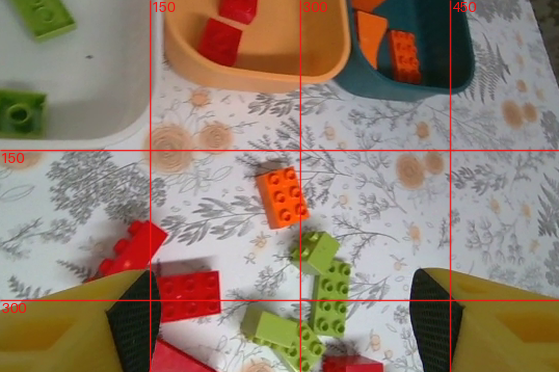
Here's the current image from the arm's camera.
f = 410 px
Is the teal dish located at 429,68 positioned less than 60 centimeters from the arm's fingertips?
yep
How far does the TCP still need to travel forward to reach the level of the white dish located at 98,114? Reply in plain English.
22.0 centimeters along the approach axis.
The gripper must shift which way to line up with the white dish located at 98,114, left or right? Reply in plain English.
Left, I think.
